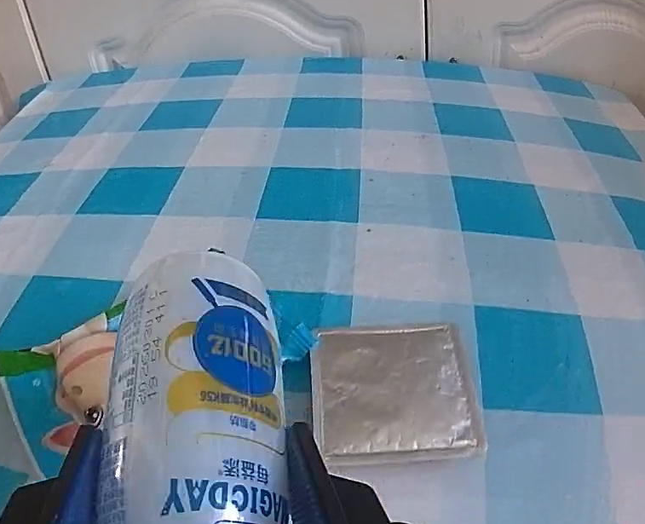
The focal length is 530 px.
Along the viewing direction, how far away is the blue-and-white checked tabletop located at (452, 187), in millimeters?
approx. 307 mm

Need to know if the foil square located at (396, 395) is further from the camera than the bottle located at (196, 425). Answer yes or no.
yes

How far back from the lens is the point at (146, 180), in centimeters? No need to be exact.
approx. 32 cm

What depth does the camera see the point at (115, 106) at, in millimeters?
approx. 419 mm

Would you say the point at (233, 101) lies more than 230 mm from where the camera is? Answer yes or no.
yes

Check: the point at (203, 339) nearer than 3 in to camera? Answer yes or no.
no

